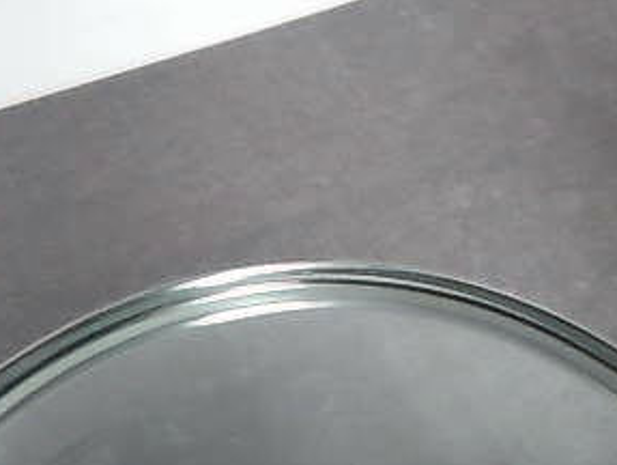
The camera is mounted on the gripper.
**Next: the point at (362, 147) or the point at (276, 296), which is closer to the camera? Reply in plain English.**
The point at (276, 296) is nearer.

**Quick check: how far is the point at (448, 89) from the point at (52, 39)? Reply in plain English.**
About 0.223 metres apart.

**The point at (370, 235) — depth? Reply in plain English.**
About 0.508 metres from the camera.

